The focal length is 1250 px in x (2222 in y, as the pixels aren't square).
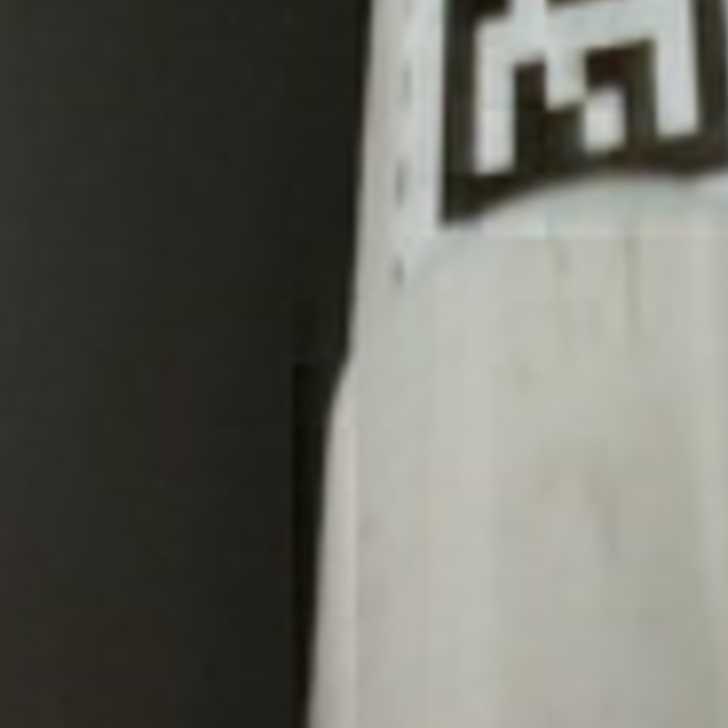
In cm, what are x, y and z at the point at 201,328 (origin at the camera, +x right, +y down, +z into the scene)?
(-1.6, -0.2, 13.2)

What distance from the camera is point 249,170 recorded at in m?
0.13

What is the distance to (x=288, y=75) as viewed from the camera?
0.446 ft

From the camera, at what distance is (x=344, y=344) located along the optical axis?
12.7cm

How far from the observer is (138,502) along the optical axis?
12.9cm

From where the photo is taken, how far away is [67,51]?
0.476 feet

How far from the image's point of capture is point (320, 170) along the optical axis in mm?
132

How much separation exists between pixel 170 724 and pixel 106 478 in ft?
0.06

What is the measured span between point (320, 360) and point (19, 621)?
0.03 m

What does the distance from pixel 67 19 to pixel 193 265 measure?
0.03 meters

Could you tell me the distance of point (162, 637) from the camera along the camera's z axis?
0.12 metres

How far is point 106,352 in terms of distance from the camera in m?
0.13

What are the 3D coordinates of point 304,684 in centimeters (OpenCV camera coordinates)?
(-0.5, 1.7, 12.0)

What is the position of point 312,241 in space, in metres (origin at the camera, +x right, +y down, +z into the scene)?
(-0.005, -0.007, 0.130)

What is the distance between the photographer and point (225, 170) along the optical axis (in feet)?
0.44
